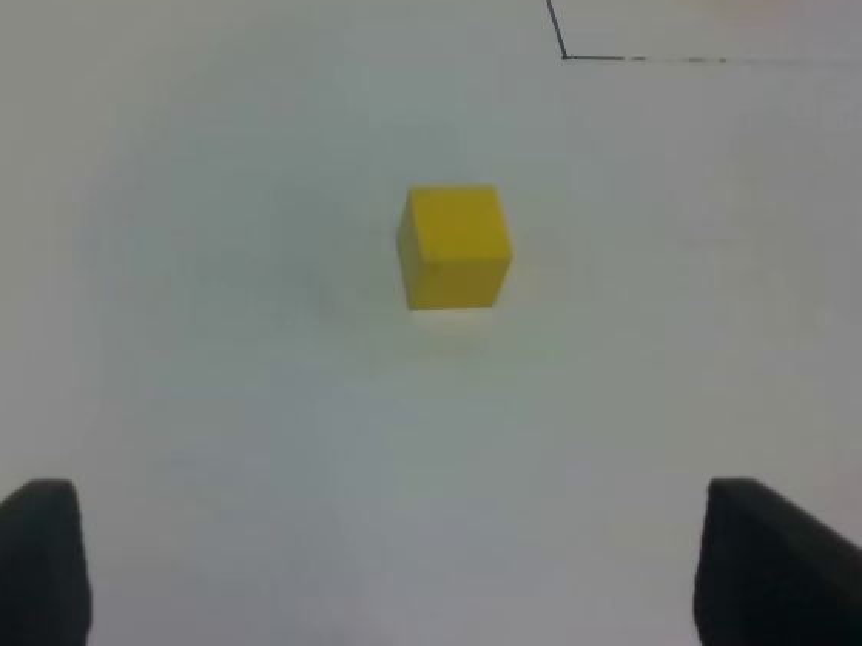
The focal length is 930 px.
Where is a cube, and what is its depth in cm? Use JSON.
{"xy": [454, 247], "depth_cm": 37.0}
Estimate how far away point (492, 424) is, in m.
0.370
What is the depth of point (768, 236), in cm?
44.5
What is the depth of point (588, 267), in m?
0.423
